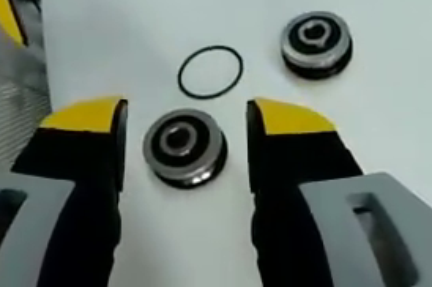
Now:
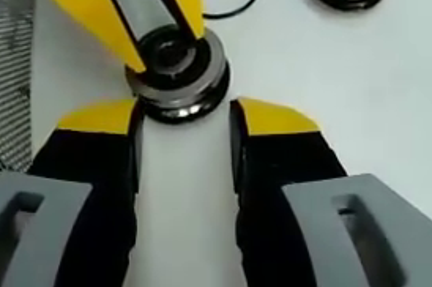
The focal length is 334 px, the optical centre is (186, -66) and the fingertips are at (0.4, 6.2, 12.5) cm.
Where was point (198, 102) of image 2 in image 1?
[206, 170]
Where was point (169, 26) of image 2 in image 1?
[172, 113]
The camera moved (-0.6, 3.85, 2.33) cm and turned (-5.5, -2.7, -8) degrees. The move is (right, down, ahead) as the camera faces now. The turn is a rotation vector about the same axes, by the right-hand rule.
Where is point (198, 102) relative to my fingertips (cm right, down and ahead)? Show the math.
Same point in image 1: (206, 170)
Lens distortion: too large to triangulate
Depth by eye ≈ 11.5 cm
Right of the camera ≈ 0.4 cm
Down from the camera ≈ 6.3 cm
Offset = (right, down, depth) - fingertips = (0.4, 6.3, 11.5) - (0.4, 6.2, 12.5) = (0.0, 0.1, -1.0) cm
Is that point where the fingertips would close? yes
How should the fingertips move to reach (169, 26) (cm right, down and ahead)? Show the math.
Same point in image 1: (172, 113)
Lens distortion: too large to triangulate
Depth by eye ≈ 14.2 cm
Right of the camera = (x - centre x) × depth / focal length = (169 - 186) × 14.2 / 334 = -0.7 cm
Down from the camera = (y - centre y) × depth / focal length = (26 - (-66)) × 14.2 / 334 = 3.9 cm
Offset = (right, down, depth) - fingertips = (-0.7, 3.9, 14.2) - (0.4, 6.2, 12.5) = (-1.1, -2.3, 1.7) cm
Is that point where the fingertips would close? no
